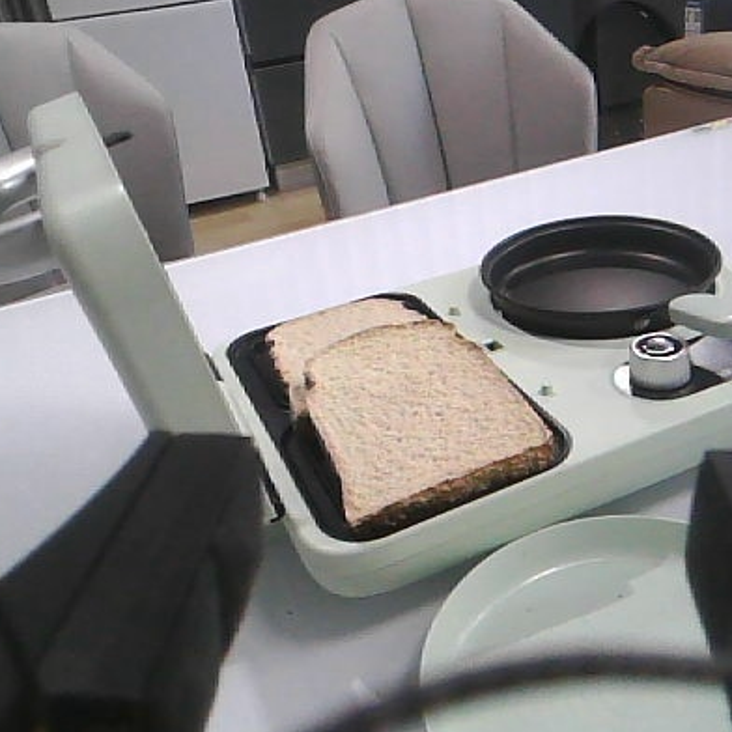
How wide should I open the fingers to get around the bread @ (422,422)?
approx. 10.3cm
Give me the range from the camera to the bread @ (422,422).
approx. 47.0cm
